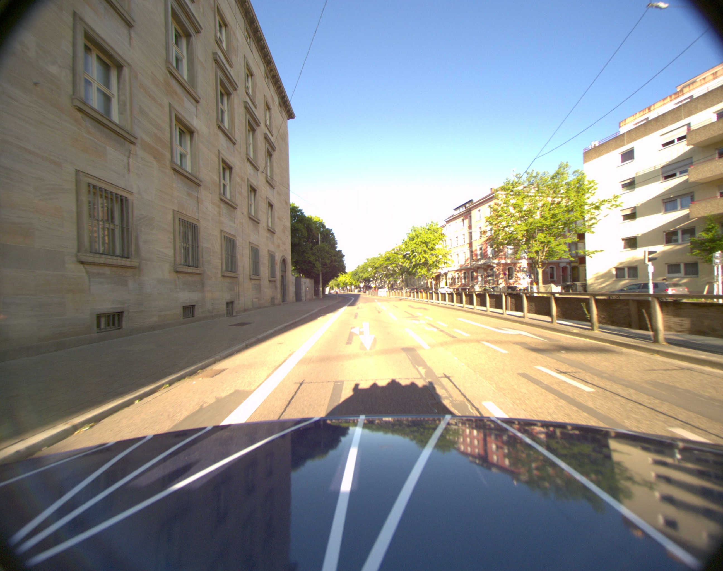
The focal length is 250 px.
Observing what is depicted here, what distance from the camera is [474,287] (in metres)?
42.9

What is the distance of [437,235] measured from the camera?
159ft

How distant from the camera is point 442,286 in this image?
156 feet

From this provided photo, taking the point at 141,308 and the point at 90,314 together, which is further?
the point at 141,308

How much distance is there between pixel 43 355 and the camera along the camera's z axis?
5.86 metres

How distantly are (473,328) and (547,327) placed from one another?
7.29ft

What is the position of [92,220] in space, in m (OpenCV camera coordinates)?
(-7.71, -1.92, 7.23)

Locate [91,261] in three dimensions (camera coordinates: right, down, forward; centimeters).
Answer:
(-736, -74, 689)

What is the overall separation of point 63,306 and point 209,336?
354cm

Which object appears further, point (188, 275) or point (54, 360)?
point (188, 275)

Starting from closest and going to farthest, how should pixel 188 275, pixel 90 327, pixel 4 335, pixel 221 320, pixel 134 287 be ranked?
pixel 4 335
pixel 90 327
pixel 134 287
pixel 188 275
pixel 221 320

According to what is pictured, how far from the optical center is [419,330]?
30.0ft

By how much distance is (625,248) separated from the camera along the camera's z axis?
24445 mm

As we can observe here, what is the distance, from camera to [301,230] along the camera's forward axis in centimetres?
3486

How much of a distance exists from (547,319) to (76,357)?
14.4 m

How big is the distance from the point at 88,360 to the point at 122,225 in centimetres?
425

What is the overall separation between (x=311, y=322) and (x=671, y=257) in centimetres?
3009

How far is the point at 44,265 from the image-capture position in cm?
597

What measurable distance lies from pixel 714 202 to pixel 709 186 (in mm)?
2327

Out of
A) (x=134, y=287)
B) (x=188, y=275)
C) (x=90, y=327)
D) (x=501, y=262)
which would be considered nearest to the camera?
(x=90, y=327)

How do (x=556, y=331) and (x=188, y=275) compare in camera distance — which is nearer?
(x=556, y=331)

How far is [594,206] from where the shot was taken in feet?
80.7

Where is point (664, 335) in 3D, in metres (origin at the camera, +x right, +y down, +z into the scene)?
(6.16, 0.96, 5.18)
